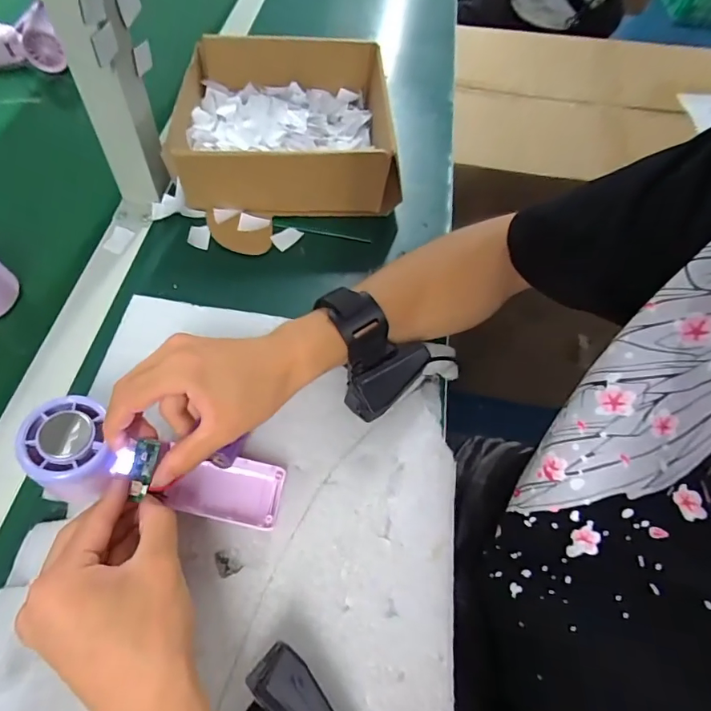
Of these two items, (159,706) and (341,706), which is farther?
(341,706)

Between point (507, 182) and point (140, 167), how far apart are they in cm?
46.7

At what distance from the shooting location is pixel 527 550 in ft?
1.039

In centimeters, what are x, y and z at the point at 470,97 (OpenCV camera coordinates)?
(17.6, -40.6, 73.8)

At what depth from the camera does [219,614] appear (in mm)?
276

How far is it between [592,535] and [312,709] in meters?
0.185

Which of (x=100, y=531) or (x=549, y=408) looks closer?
(x=100, y=531)

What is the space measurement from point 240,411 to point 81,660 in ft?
0.476

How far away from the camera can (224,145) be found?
0.455 meters

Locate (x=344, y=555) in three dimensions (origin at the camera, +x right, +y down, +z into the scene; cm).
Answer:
(-0.9, 13.0, 29.8)

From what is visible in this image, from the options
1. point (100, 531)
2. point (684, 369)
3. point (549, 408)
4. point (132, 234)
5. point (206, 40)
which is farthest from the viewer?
point (549, 408)

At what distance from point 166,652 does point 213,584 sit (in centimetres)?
8.2

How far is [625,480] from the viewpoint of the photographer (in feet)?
0.919

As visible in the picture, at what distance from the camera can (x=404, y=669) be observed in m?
0.272

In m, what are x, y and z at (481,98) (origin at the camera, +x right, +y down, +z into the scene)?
(0.193, -0.404, 0.741)

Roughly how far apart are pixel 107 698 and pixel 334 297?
10.04 inches

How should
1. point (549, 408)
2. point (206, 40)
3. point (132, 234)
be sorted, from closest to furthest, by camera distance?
point (132, 234), point (206, 40), point (549, 408)

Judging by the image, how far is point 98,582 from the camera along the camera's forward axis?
20.6 cm

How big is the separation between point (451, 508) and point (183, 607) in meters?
0.182

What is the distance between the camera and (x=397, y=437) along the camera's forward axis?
0.345 m

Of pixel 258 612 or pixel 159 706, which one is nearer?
pixel 159 706

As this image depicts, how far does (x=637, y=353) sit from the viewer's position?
0.273 metres

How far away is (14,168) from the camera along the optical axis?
0.605 meters
